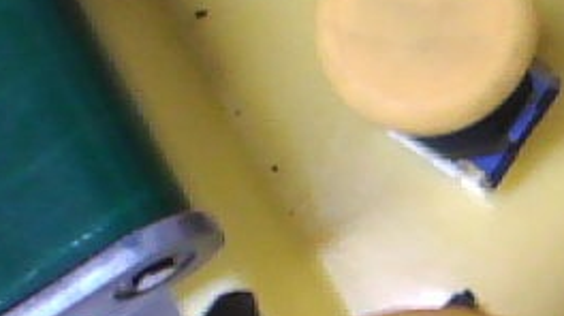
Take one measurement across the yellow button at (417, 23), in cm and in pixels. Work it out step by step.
Actual size ≈ 3.7 cm
Opposite edges: (317, 23), (537, 23)
Apparent size = 537 - 317 = 220 px
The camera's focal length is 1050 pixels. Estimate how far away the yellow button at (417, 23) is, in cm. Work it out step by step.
Depth = focal length * actual size / apparent size = 1050 * 3.7 / 220 = 17.7 cm
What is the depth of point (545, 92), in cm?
22.0
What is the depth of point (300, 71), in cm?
25.4
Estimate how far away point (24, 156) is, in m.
0.186
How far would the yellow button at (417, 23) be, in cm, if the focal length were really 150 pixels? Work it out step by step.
Depth = focal length * actual size / apparent size = 150 * 3.7 / 220 = 2.5 cm
